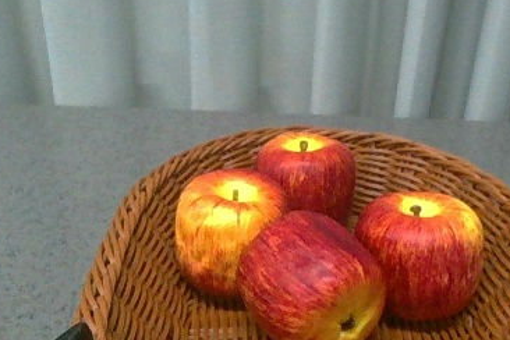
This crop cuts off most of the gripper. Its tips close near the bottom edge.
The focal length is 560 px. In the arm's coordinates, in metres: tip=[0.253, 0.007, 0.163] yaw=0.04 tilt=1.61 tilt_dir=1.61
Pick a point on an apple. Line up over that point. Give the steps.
Apple: at (314, 290)
Where the gripper would land: below the picture
Error right in the picture: about 0.014 m
Error up in the picture: about 0.128 m
Picture right, in the arm's axes = (cos(yaw), sin(yaw)) = (cos(0.04), sin(0.04)) = (0.999, 0.040)
Picture up, in the arm's axes = (-sin(yaw), cos(yaw)) = (-0.040, 0.999)
Move = error right * picture right + error up * picture up = 0.014 * (0.999, 0.040) + 0.128 * (-0.040, 0.999) = (0.009, 0.128) m
New position = tip + move = (0.253, 0.007) + (0.009, 0.128) = (0.262, 0.135) m
Length of the move = sqrt(0.009^2 + 0.128^2) = 0.128 m
Already lined up (within 0.02 m)? 0.128 >= 0.02, so no
